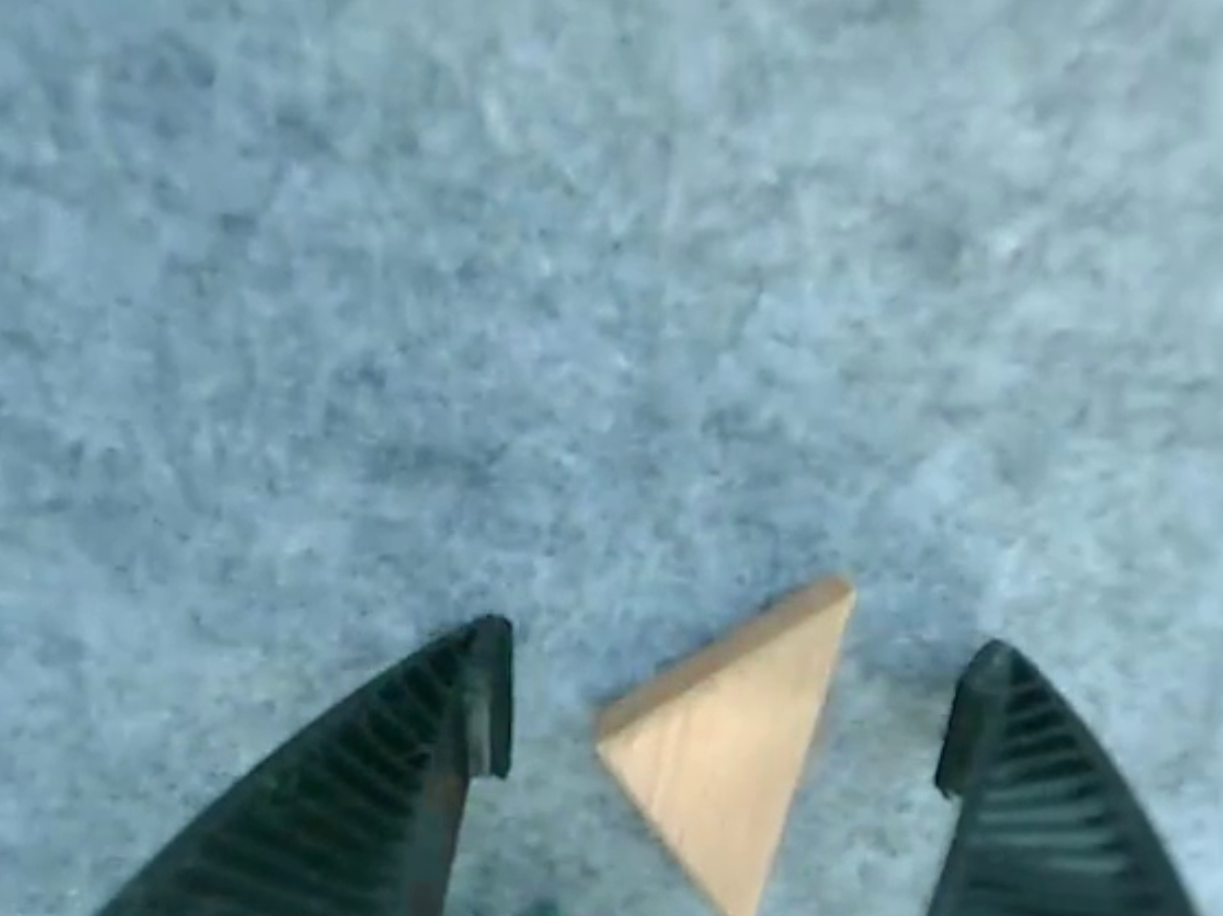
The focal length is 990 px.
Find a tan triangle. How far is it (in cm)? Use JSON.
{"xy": [706, 743], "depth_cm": 11.3}
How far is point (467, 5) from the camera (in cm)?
10.0
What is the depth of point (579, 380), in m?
0.11
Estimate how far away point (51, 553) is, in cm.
11.6
